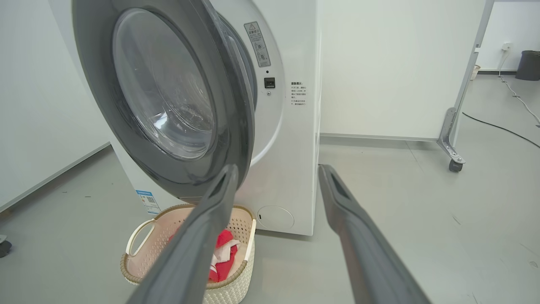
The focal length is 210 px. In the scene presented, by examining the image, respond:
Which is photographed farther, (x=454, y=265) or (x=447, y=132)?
(x=447, y=132)

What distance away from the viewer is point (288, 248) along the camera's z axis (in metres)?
0.605

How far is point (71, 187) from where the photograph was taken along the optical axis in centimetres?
98.0

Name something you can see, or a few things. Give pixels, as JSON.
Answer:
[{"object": "cable", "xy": [509, 131]}, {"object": "dark bin", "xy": [529, 63]}]

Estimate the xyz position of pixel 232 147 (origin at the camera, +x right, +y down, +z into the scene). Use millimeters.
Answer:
(-56, -6, 317)

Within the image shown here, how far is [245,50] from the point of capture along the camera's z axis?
0.399 metres

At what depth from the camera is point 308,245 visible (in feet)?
2.004

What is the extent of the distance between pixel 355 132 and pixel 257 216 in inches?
28.10

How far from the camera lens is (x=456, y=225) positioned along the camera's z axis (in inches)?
24.77

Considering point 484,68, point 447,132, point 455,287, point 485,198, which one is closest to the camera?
point 455,287

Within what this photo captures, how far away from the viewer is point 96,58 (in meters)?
0.445

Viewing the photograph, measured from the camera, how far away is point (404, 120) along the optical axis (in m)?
0.963

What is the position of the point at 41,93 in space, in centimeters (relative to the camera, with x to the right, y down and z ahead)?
(-96.6, -24.4, 82.7)

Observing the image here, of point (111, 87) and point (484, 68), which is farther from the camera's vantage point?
point (484, 68)

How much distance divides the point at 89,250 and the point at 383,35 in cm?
130.8

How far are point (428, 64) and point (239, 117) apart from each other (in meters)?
0.917

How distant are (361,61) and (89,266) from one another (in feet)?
3.987

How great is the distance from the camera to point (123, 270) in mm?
413
